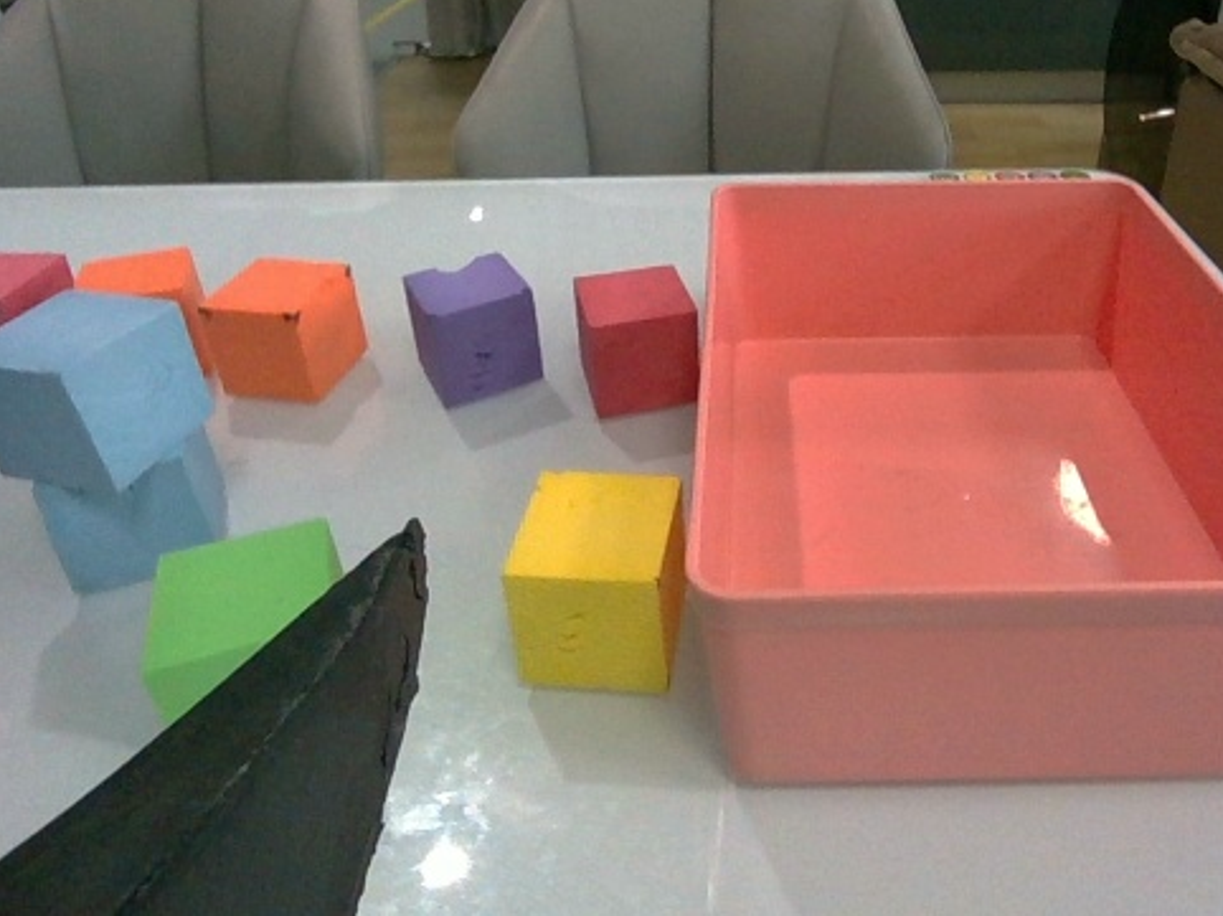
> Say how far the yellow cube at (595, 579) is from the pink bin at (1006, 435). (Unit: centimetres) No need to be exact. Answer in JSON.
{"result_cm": 27}
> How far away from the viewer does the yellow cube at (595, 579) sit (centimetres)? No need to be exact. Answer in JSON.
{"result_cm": 38}
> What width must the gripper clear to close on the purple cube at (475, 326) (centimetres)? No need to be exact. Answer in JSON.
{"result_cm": 7}
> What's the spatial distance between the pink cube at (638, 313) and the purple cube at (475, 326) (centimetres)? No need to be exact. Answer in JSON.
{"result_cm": 9}
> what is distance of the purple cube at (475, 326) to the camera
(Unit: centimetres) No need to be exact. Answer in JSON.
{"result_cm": 56}
